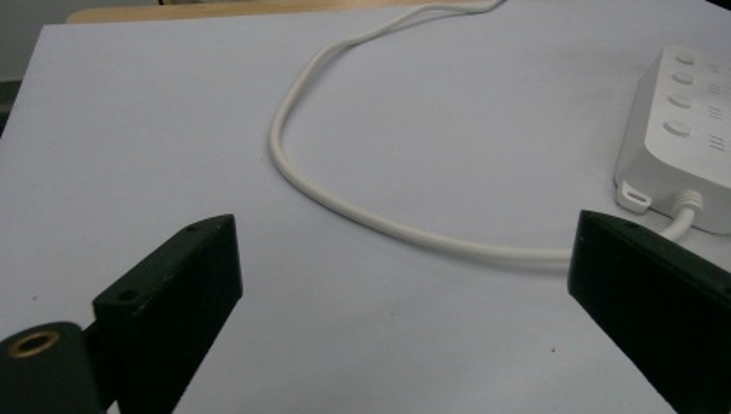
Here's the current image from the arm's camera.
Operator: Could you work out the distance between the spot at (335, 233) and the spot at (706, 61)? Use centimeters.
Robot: 34.5
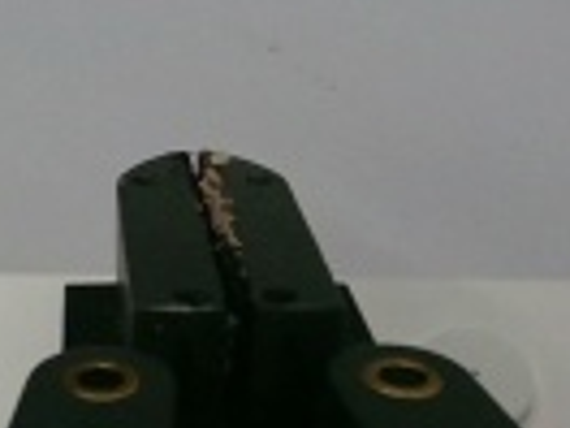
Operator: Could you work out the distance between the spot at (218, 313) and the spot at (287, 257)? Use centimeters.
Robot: 1.1
